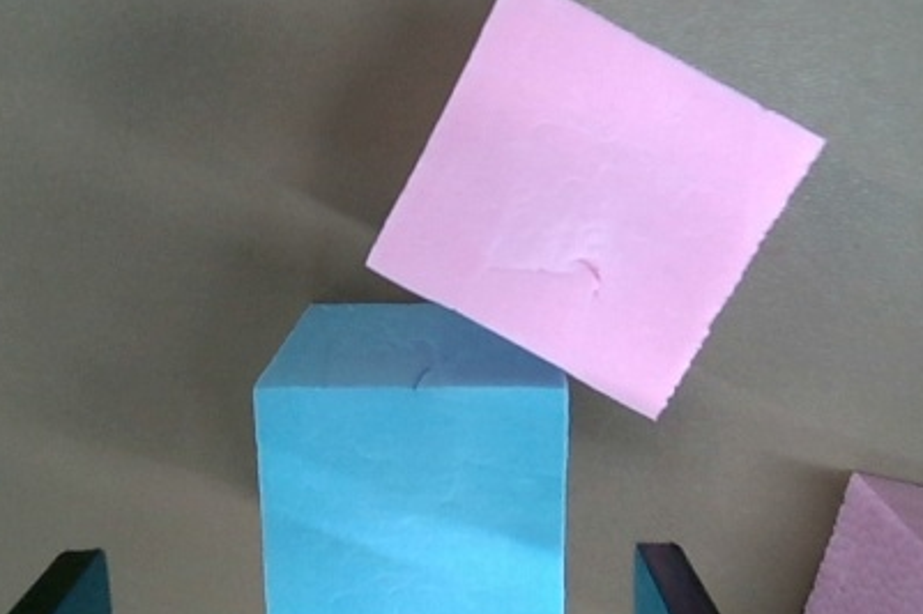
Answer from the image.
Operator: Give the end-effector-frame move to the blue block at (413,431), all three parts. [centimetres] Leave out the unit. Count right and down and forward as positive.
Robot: [0.7, -2.1, 1.2]
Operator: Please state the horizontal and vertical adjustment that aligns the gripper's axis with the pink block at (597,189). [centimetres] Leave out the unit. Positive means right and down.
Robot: [4.0, -6.8]
